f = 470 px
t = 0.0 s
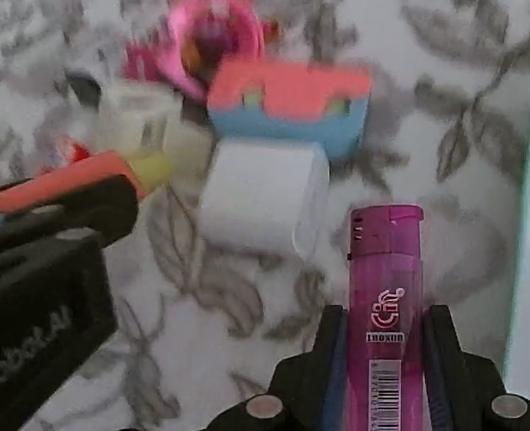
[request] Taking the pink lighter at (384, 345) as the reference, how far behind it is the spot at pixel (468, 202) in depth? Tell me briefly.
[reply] 61mm.
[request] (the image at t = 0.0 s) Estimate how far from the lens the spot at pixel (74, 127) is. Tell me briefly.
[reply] About 269mm from the camera.
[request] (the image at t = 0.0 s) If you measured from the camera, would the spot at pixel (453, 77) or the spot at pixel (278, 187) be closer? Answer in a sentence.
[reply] It looks like the spot at pixel (278, 187) is nearer.
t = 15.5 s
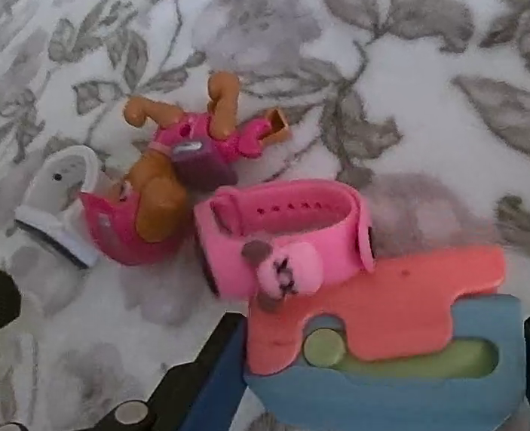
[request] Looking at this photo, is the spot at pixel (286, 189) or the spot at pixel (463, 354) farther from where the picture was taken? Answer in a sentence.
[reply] It would be the spot at pixel (286, 189).
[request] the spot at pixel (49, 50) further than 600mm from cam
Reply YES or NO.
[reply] NO.
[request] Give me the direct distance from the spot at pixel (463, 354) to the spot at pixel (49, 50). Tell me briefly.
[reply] 312mm or so.
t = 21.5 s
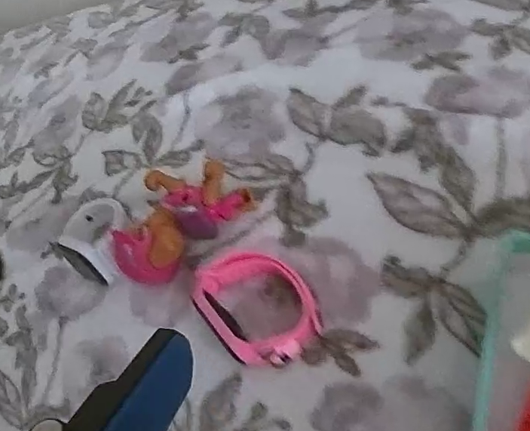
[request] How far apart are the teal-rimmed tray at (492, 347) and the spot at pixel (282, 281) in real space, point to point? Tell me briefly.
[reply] Roughly 112mm.
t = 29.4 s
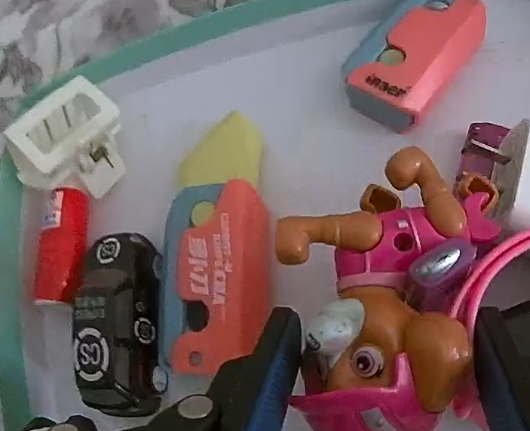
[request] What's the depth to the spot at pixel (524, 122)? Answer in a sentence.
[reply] It's about 134mm away.
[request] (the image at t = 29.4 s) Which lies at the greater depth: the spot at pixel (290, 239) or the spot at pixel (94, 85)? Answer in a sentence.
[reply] The spot at pixel (94, 85), it's more distant.
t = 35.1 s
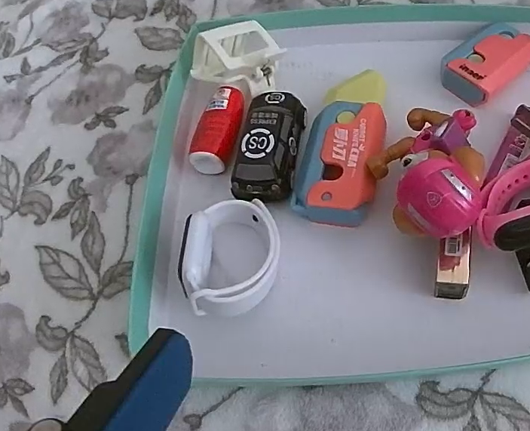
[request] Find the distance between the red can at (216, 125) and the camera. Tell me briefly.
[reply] Maybe 265mm.
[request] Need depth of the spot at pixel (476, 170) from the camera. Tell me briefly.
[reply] Maybe 185mm.
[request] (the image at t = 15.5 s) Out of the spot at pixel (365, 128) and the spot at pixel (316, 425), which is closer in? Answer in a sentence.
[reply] The spot at pixel (316, 425) is nearer.
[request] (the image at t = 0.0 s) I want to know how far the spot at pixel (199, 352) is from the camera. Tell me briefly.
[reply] Maybe 189mm.
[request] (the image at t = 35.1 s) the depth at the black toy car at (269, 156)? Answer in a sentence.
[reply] Its depth is about 238mm.
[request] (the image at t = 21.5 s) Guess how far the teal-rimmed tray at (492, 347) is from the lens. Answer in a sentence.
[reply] Its depth is about 153mm.
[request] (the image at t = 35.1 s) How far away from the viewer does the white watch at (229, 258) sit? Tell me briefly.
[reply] Looks like 248mm.
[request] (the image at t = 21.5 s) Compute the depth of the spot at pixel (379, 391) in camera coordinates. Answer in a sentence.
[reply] Its depth is about 190mm.
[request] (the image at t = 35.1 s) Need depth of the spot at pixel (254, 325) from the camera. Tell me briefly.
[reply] 229mm, roughly.
